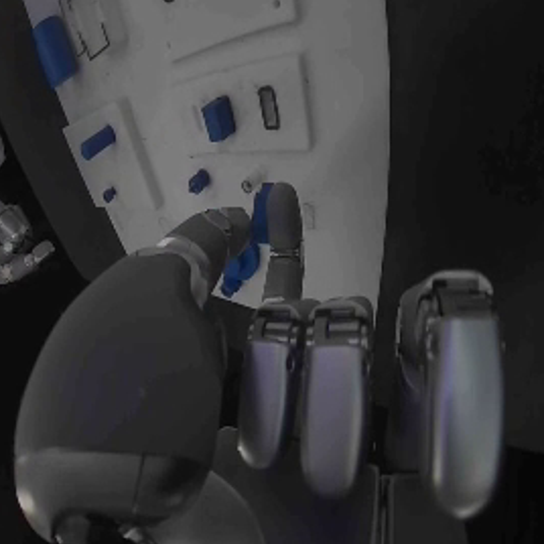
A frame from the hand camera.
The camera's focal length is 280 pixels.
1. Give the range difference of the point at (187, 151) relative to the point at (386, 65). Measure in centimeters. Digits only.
8.9
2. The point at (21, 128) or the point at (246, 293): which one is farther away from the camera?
point at (21, 128)
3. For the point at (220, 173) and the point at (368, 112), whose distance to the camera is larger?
point at (220, 173)
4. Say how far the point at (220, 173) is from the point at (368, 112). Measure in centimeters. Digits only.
13.3
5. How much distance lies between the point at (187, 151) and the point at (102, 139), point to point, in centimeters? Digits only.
10.1
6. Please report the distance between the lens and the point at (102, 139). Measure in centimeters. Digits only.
23.1
